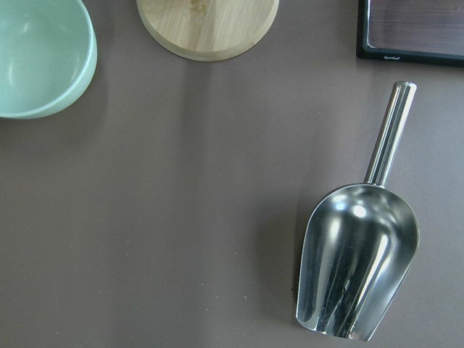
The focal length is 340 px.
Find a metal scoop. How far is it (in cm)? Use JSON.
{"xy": [359, 269], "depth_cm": 30.4}
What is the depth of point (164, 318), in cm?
32.0
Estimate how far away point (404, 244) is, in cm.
29.5
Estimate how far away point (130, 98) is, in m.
0.344
